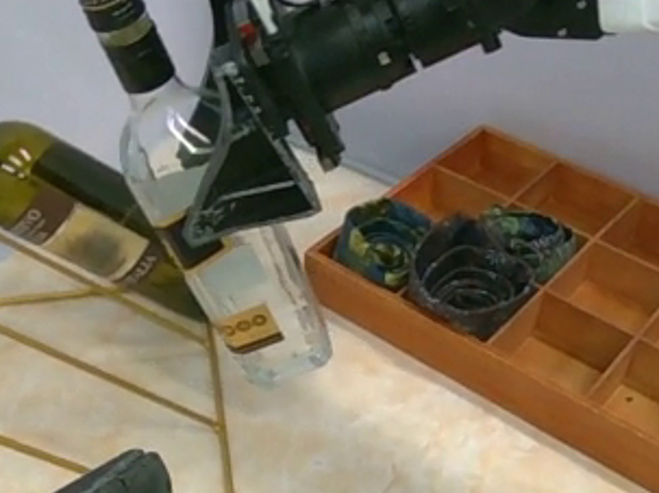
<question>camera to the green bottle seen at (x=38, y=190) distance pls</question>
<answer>66.0 cm</answer>
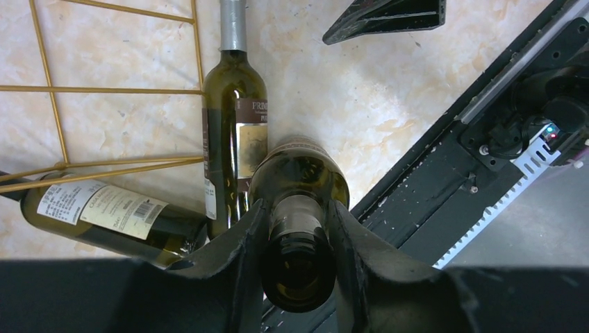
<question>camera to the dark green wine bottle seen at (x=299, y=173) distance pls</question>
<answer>19.8 cm</answer>
